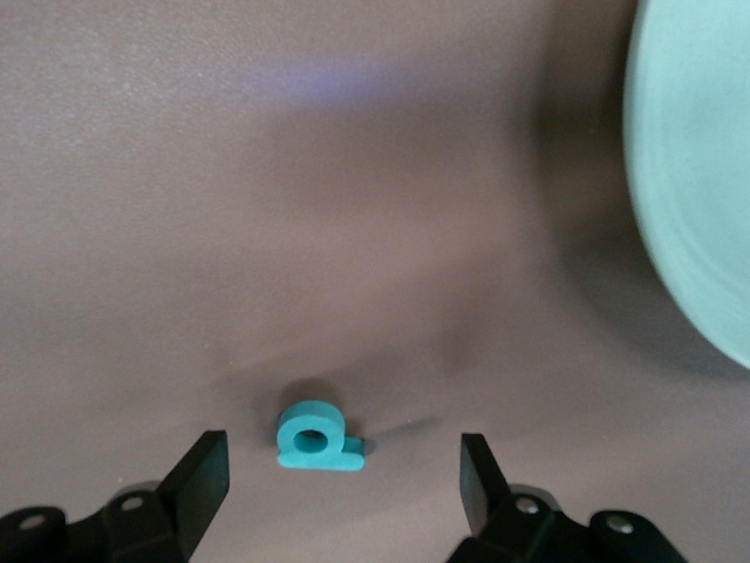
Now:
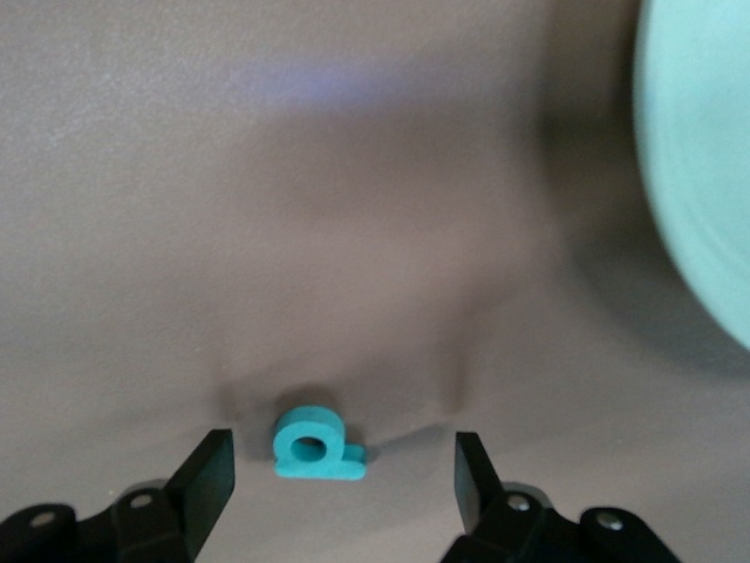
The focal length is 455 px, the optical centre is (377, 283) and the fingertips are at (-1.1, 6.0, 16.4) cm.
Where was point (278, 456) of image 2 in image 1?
[281, 448]
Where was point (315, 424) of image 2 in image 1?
[317, 417]
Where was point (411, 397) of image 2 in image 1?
[409, 391]
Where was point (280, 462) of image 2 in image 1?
[283, 453]
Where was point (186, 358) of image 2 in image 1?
[195, 354]
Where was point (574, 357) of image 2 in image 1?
[564, 355]
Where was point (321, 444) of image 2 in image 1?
[322, 436]
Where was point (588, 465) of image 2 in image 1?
[576, 458]
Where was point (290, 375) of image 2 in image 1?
[293, 370]
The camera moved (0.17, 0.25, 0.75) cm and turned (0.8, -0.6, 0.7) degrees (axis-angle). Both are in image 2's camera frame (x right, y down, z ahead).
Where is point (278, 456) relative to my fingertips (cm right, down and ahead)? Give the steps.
In image 1: (281, 448)
Lens distortion: small
With the camera's turn undone = (281, 448) rotated by (-0.8, 0.6, -0.7) degrees = (288, 456)
Shift in x = 288 - 278 = 10 px
Pixels from centre = 288 - 377 = -89 px
Depth = (focal length * move right - pixels from centre * move ahead) / shift = (455 * 0.17 - (-89) * 0.75) / 10 = (77.35 - (-66.75)) / 10 = 144.1 / 10 = 14.4 cm
Right of the camera = (x - centre x) * depth / focal length = (278 - 377) * 14.4 / 455 = -3.1 cm
Down from the camera = (y - centre y) * depth / focal length = (456 - 283) * 14.4 / 455 = 5.5 cm
Offset = (right, down, depth) - fingertips = (-3.1, 5.5, 14.4) - (-1.1, 6.0, 16.4) = (-2.0, -0.5, -2.0) cm
Between the fingers? maybe
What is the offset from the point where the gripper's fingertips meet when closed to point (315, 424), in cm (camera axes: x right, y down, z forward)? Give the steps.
In image 1: (317, 417)
Lens distortion: small
With the camera's turn undone = (317, 417) rotated by (-0.8, 0.6, -0.7) degrees = (323, 424)
Shift in x = 323 - 315 = 8 px, too small to triangulate
Depth by eye: about 14.8 cm
Right of the camera = (x - centre x) * depth / focal length = (315 - 377) * 14.8 / 455 = -2.0 cm
Down from the camera = (y - centre y) * depth / focal length = (424 - 283) * 14.8 / 455 = 4.6 cm
Offset = (right, down, depth) - fingertips = (-2.0, 4.6, 14.8) - (-1.1, 6.0, 16.4) = (-0.9, -1.4, -1.6) cm
Between the fingers? maybe
